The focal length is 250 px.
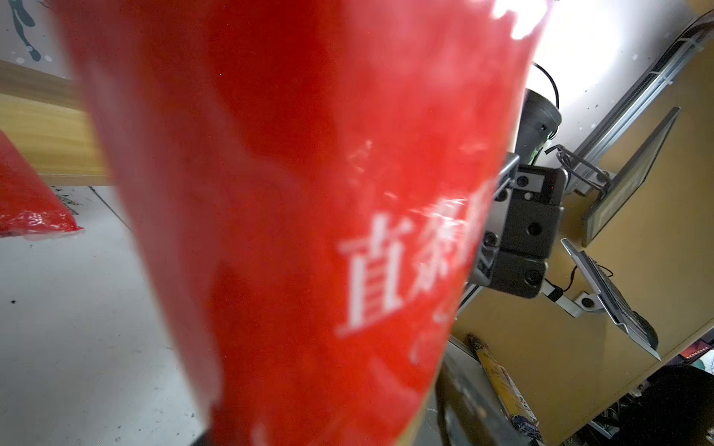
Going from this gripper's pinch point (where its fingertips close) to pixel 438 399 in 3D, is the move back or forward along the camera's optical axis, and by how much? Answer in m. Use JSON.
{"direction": "back", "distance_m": 0.019}

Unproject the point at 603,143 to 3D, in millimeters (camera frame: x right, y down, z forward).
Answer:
(597, -167, 601)

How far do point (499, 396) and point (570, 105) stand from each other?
715 millimetres

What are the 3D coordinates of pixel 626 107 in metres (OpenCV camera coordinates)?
(0.630, -0.238, 0.581)

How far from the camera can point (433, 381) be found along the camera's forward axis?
0.081 metres

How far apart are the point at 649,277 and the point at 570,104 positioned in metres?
0.583

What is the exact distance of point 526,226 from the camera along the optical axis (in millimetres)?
139

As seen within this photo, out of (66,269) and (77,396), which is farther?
(66,269)

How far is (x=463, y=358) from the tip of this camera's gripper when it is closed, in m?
0.796

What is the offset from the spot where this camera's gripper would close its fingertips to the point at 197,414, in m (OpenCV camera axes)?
(-0.172, 0.150, 0.178)

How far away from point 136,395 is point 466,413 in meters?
0.339

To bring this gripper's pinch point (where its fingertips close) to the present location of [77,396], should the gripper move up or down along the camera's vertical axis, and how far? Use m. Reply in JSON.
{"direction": "down", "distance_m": 0.104}

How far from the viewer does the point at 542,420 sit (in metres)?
0.925

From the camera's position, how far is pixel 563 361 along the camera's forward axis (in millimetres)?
854

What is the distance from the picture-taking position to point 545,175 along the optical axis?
138 millimetres

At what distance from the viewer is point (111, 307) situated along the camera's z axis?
30.2 cm

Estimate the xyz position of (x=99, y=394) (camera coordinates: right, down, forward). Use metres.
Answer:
(-0.246, 0.159, 0.240)

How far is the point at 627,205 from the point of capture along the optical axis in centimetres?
70.4

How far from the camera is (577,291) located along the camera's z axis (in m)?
0.655

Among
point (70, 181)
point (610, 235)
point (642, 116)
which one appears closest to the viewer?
point (70, 181)

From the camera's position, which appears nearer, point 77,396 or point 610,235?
point 77,396

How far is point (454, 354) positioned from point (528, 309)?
0.303 m

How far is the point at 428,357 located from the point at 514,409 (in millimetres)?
778

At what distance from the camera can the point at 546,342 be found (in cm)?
83.9

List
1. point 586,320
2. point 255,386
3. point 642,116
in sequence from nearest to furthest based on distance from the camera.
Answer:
1. point 255,386
2. point 642,116
3. point 586,320

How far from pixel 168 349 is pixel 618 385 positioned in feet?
4.381

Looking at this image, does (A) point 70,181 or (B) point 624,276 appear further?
(B) point 624,276
